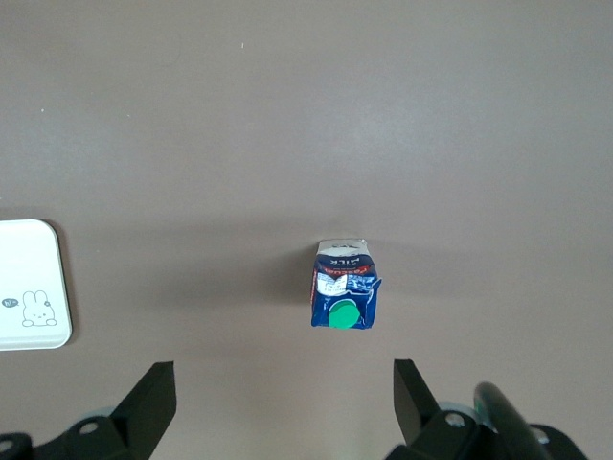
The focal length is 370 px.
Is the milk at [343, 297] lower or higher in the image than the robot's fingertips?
Higher
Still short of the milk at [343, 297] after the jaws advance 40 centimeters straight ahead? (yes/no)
No
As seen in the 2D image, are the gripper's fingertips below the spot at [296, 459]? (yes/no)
No
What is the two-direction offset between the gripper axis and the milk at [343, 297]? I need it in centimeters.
5.0 right and 3.8 down
